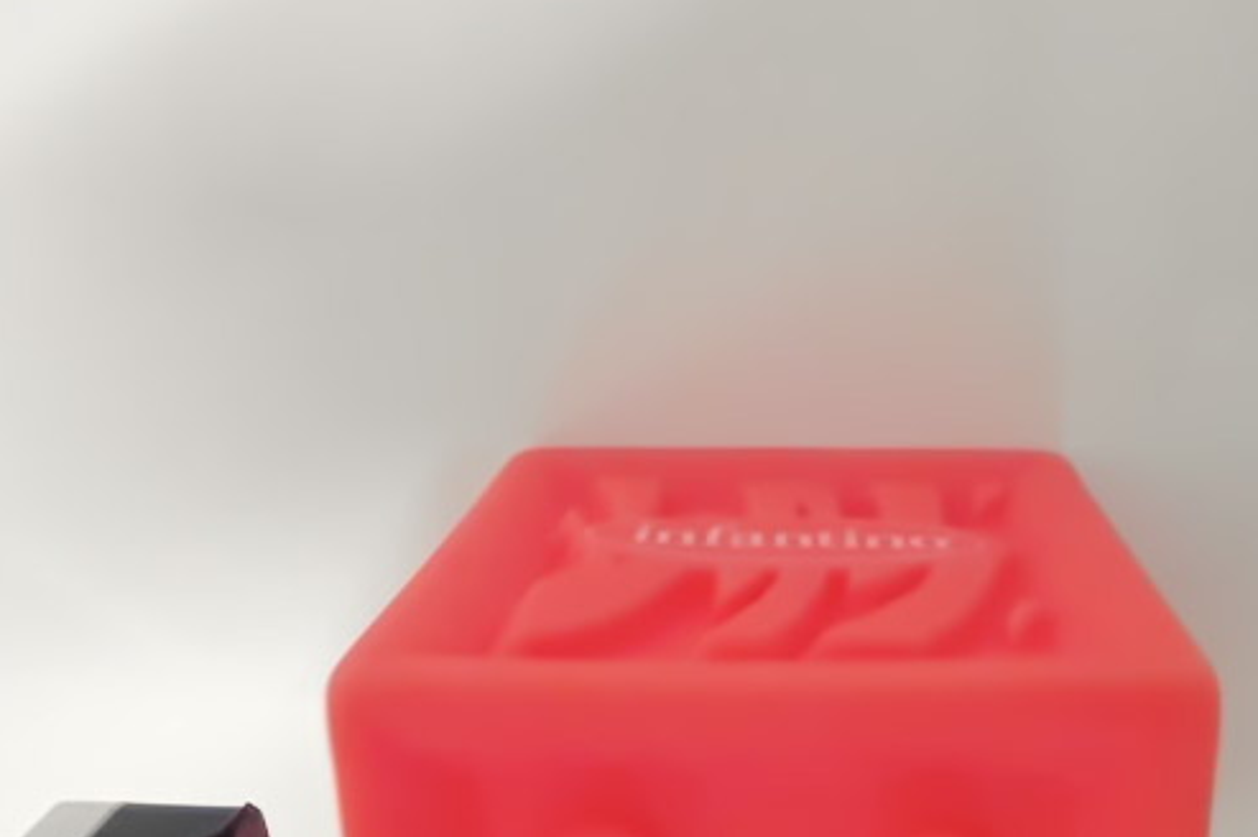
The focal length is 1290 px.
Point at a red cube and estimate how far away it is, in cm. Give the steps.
Position in the image: (779, 777)
Opposite edges: (340, 782), (1210, 782)
Size in the image = 1210 - 340 = 870 px
Real size ≈ 5.3 cm
Depth = focal length × real size / size in the image = 1290 × 5.3 / 870 = 7.9 cm
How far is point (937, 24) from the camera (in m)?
0.112
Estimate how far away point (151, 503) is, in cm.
12.6
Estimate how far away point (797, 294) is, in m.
0.119
